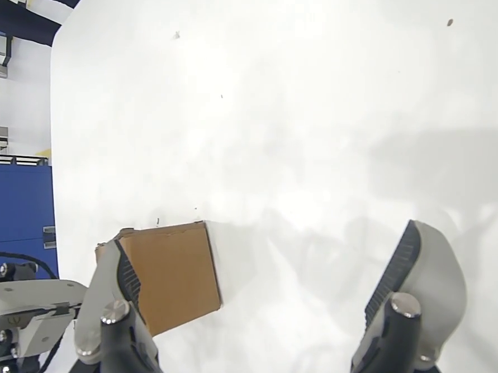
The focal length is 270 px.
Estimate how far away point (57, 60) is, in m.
0.566
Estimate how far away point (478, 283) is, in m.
0.135
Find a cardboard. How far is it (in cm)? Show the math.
Location: (172, 263)
Opposite edges: (158, 228), (191, 320)
Apparent span = sqrt((191 - 158)**2 + (320 - 228)**2) = 98 px
Actual span ~ 8.6 cm
Distance = focal length * actual span / apparent span = 270 * 8.6 / 98 = 23.7 cm
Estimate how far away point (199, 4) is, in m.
0.257
